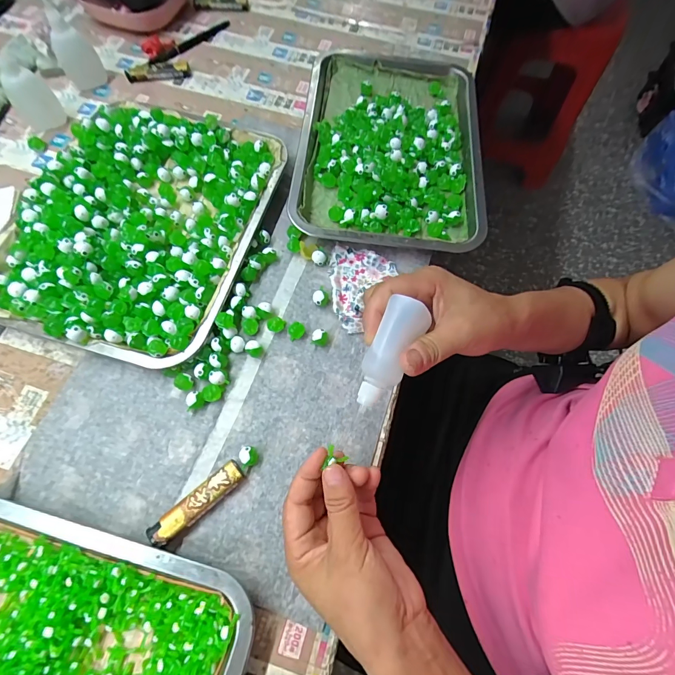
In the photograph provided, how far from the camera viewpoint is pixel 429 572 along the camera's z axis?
375 millimetres

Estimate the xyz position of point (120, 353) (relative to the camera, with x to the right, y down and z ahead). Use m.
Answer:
(-0.193, 0.014, 0.324)

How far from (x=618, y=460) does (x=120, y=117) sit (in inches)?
21.93

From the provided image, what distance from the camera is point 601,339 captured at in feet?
1.163

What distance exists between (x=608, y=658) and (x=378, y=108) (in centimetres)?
51.0

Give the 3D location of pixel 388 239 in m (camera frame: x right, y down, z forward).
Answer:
(0.052, -0.100, 0.370)

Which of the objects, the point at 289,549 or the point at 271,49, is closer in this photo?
the point at 289,549

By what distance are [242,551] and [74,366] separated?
0.228 metres

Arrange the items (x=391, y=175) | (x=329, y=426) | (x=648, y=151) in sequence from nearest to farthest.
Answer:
(x=329, y=426), (x=391, y=175), (x=648, y=151)

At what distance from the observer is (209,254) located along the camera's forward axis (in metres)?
0.375

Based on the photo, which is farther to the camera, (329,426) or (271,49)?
(271,49)

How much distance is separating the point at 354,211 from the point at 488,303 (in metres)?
0.185

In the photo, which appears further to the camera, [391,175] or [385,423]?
[391,175]

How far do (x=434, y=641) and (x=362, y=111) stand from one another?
1.664 ft

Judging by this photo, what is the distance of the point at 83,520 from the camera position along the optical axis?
0.291m

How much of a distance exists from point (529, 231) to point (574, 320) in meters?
0.954

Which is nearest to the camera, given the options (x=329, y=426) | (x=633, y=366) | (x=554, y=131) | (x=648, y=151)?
(x=633, y=366)

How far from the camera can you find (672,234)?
1.154 m

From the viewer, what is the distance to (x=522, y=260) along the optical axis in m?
1.124

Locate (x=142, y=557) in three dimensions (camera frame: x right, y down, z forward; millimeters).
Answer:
(-142, 160, 265)

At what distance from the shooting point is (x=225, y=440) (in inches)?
12.49

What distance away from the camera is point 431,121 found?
0.428m

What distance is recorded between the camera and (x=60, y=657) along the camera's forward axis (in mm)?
249
